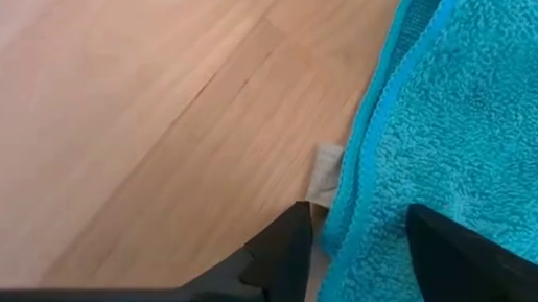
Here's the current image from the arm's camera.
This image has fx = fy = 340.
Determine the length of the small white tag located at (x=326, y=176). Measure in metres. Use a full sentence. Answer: Physically, the small white tag located at (x=326, y=176) is about 0.019 m in length.
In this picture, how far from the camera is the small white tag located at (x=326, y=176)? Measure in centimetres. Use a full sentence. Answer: In camera coordinates, the small white tag located at (x=326, y=176) has a depth of 10.5 cm.
